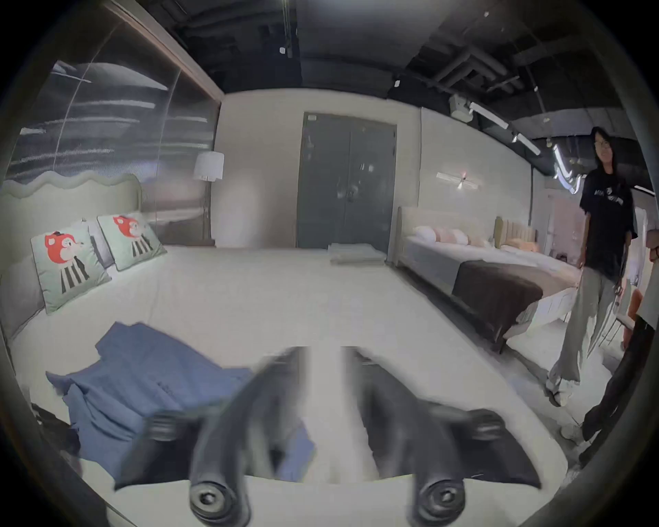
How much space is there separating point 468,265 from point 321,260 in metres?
1.271

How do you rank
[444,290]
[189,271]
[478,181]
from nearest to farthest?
1. [189,271]
2. [444,290]
3. [478,181]

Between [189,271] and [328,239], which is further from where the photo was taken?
[328,239]

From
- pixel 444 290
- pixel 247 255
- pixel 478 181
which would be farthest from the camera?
pixel 478 181

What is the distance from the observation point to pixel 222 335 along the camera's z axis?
392 millimetres

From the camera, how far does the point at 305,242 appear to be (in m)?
2.869

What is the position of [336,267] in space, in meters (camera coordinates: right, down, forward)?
(0.035, 0.014, 0.967)

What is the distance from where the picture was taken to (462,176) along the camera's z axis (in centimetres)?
271.4

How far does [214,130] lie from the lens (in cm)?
220.6

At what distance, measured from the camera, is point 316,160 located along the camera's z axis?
255.3cm

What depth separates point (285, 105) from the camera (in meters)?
2.255

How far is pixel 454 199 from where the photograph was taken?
2.822 m

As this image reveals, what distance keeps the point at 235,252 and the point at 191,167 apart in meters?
1.792

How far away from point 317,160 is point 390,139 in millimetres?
1203

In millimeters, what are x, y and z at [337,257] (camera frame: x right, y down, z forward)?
(43, -35, 1011)

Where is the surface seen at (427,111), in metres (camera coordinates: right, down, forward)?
(1.671, -2.615, 2.368)

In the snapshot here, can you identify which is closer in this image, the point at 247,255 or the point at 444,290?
the point at 247,255

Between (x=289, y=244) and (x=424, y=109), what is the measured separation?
10.662ft

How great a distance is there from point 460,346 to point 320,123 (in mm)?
3075

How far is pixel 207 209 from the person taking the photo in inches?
95.75

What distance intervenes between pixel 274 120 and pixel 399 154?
6.465 feet

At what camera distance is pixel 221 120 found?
7.231 ft

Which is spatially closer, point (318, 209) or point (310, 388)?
point (310, 388)
